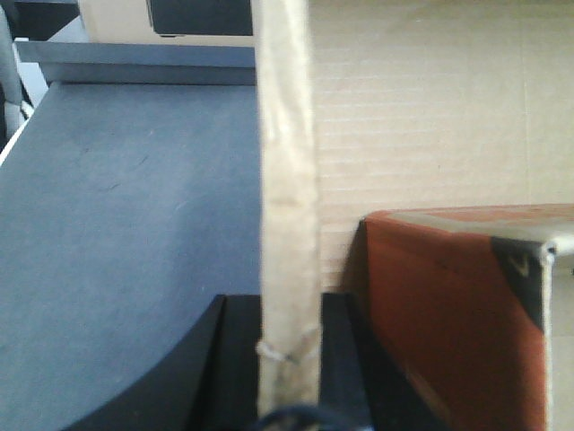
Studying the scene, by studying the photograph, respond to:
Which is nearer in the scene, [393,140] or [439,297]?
[439,297]

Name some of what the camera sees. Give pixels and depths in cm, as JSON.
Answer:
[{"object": "box wall", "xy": [287, 180], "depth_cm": 8.0}]

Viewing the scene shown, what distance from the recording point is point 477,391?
0.135 meters

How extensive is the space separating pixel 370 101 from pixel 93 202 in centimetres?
52.0

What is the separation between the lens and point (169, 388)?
72 millimetres

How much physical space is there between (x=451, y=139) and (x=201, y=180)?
1.600ft

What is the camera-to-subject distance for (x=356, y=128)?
10.22 inches

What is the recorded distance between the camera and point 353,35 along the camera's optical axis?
0.834ft

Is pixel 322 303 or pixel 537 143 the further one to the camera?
pixel 537 143

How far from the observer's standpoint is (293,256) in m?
0.079

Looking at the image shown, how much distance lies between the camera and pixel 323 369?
0.081 m

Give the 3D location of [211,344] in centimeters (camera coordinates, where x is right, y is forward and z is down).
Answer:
(-1.3, 8.7, 2.9)

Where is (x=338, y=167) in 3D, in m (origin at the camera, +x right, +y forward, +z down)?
(0.036, 0.258, -0.017)

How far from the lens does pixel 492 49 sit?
0.864ft

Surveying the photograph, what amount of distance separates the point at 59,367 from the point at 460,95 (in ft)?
1.560

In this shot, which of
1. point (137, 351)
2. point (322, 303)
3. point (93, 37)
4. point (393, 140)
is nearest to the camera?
point (322, 303)

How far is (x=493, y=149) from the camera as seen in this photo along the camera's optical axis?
268 mm

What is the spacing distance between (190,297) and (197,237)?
9.6 cm
